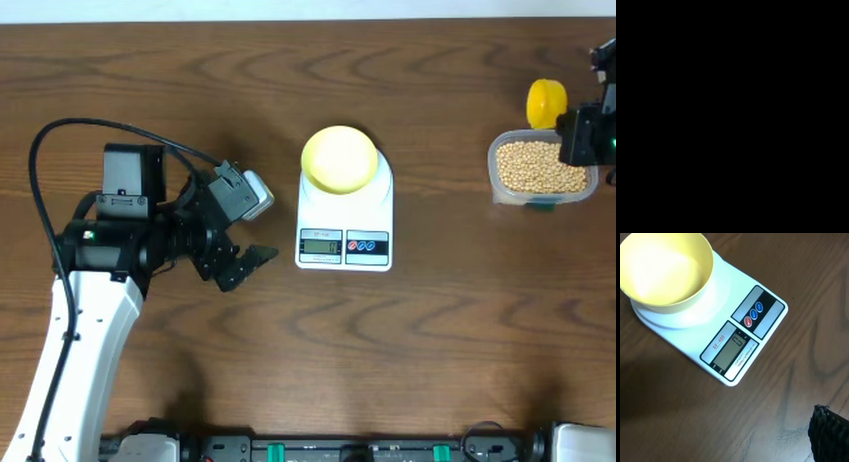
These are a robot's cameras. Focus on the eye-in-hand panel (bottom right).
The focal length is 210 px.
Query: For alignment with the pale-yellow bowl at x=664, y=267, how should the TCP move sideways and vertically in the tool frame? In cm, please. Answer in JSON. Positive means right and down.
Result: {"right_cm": -7.1, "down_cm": -4.6}
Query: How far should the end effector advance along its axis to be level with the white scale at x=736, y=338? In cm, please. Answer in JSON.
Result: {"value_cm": 19.1}
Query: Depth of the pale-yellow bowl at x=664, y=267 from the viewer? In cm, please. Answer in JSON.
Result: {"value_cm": 28.7}
